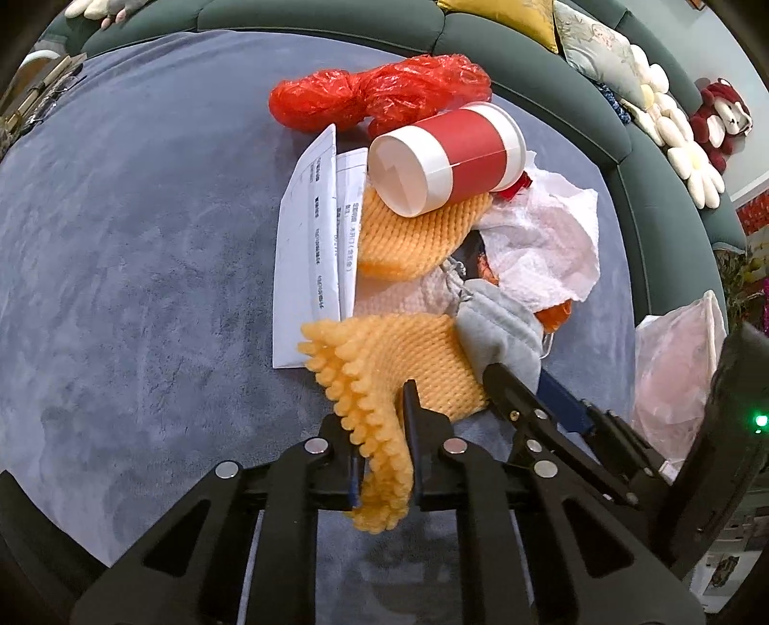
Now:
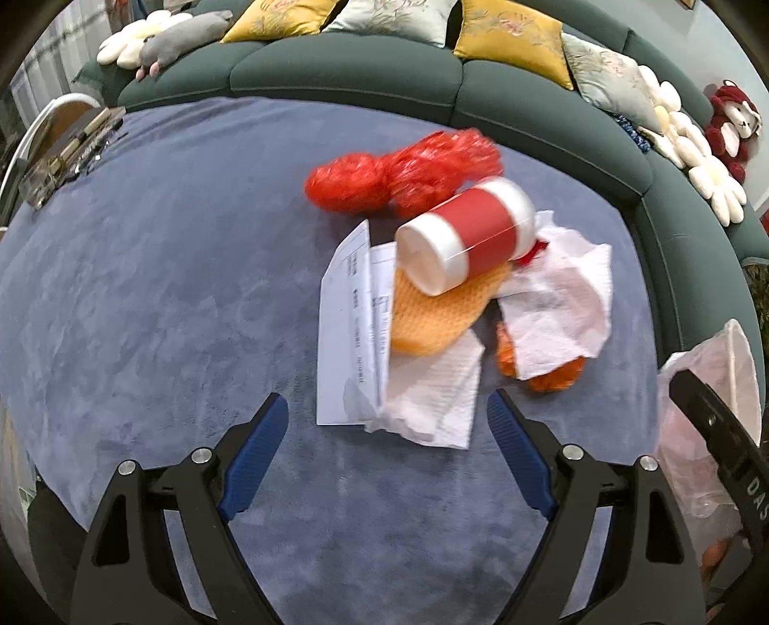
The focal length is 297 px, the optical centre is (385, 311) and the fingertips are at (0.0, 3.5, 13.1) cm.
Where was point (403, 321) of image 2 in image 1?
[375, 242]
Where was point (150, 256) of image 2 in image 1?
[95, 192]
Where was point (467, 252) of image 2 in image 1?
[452, 168]
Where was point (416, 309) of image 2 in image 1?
[390, 231]
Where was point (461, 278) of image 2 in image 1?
[442, 199]
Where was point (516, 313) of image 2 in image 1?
[499, 247]
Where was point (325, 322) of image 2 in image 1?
[282, 245]
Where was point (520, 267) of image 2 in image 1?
[502, 201]
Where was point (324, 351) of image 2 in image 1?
[280, 280]
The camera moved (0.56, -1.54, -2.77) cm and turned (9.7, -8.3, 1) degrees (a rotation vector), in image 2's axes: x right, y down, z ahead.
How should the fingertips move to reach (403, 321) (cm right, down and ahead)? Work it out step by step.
Match in image 1: (375, 242)
Lens distortion: small
With the camera's turn undone = (375, 242) rotated by (-9.7, 8.3, -1) degrees = (417, 293)
Parallax in y = 293 - 321 = -28 px
Pixels from centre = 293 - 311 = -18 px
Depth = (focal length * move down - pixels from centre * move ahead) / parallax = (297 * (-1.54) - (-18) * (-2.77)) / (-28) = (-457.38 - 49.86) / (-28) = -507.24 / (-28) = 18.1 cm
Right of the camera = (x - centre x) * depth / focal length = (403 - 385) * 18.1 / 297 = 1.1 cm
Down from the camera = (y - centre y) * depth / focal length = (321 - 311) * 18.1 / 297 = 0.6 cm
From the fingertips = (right, down, depth) - fingertips = (1.1, 0.6, 18.1) - (0.0, 3.5, 13.1) = (1.1, -2.9, 5.0) cm
Between the fingers? no
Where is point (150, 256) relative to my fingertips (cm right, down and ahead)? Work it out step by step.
Match in image 1: (95, 192)
Lens distortion: too large to triangulate
Depth ≈ 21.6 cm
Right of the camera ≈ -22.7 cm
Down from the camera ≈ -5.3 cm
From the fingertips = (right, down, depth) - fingertips = (-22.7, -5.3, 21.6) - (0.0, 3.5, 13.1) = (-22.7, -8.8, 8.5) cm
Between the fingers? no
